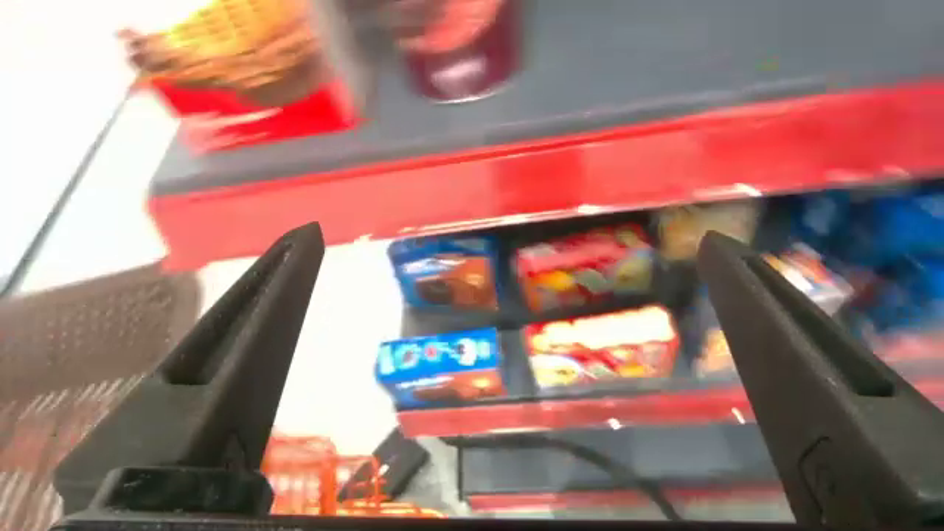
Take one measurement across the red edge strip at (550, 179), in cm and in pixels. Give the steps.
Real span ≈ 4.0 cm
Edge pixels: (545, 139), (556, 218)
Span in pixels = sqrt((556 - 545)^2 + (218 - 139)^2) = 80 px
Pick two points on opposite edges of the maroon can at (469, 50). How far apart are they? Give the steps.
Real span ≈ 5.7 cm
Edge pixels: (403, 50), (518, 50)
Span in pixels = 518 - 403 = 115 px
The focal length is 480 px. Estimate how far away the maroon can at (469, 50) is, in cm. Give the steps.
Distance from the camera = focal length * real span / span in pixels = 480 * 5.7 / 115 = 23.8 cm
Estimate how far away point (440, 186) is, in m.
0.242
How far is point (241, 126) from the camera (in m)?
0.254
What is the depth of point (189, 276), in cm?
29.5
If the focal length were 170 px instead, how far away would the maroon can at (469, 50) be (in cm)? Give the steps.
Distance from the camera = focal length * real span / span in pixels = 170 * 5.7 / 115 = 8.4 cm
